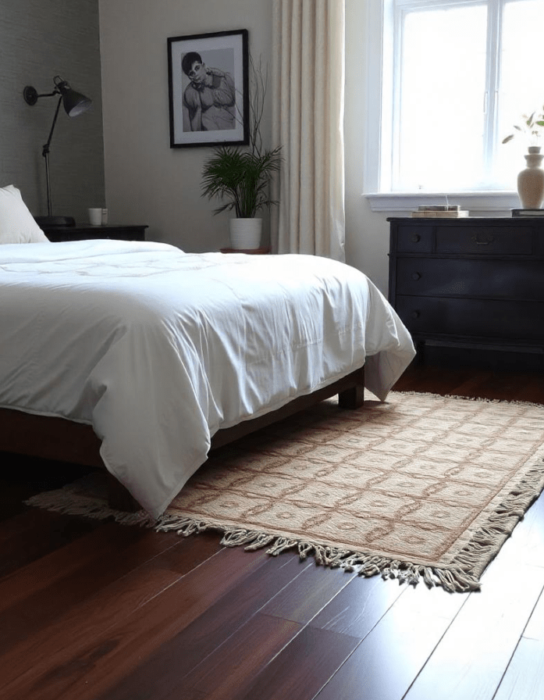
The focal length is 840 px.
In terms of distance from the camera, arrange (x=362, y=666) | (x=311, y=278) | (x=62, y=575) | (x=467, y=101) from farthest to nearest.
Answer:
(x=467, y=101)
(x=311, y=278)
(x=62, y=575)
(x=362, y=666)

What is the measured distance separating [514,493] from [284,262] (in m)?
1.19

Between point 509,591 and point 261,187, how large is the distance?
3527 millimetres

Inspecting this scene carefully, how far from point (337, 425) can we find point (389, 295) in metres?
1.36

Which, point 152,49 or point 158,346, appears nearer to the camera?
point 158,346

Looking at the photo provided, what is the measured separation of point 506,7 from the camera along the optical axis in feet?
14.4

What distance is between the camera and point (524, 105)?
4.39 meters

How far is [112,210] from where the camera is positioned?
5554 millimetres

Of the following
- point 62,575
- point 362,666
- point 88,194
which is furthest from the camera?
point 88,194

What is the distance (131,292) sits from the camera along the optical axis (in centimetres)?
216

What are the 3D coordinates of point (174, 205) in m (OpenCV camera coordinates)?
(-0.63, -0.92, 5.36)

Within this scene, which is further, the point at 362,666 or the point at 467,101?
the point at 467,101

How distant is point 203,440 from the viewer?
206cm

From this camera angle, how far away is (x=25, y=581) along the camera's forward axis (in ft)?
5.89

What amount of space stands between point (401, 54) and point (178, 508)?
3.36m

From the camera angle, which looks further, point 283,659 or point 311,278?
point 311,278

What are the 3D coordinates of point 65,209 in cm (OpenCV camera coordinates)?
(-129, -87, 522)

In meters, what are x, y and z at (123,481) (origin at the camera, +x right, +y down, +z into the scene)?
(-0.35, 0.31, 1.99)

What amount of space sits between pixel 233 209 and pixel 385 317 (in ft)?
7.05

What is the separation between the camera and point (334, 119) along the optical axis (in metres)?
4.61

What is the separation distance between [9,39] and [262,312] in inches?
123

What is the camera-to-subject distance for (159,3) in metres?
5.18

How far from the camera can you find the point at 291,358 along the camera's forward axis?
2624mm
